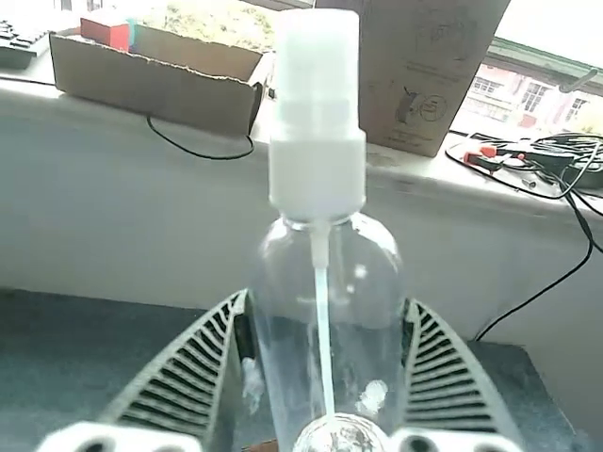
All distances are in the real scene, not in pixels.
(1) How much distance lies between pixel (479, 30) and pixel (571, 436), point to point? Reply in plain English.
Solution: Estimated: 50.5 centimeters.
(2) Pixel (241, 66) is how far from the camera? Reply in plain English.
Solution: Around 47.8 centimeters.
(3) Pixel (400, 202) and pixel (479, 30): which of them is farther from the lens? Reply in plain English.
Solution: Pixel (400, 202) is further.
(4) Give me the range from the camera to pixel (571, 436). Reply in plain English.
Solution: Depth: 53.9 centimeters.
(5) At what distance from the camera does pixel (101, 221) appear? Reply in plain English.
Solution: About 49.9 centimeters.
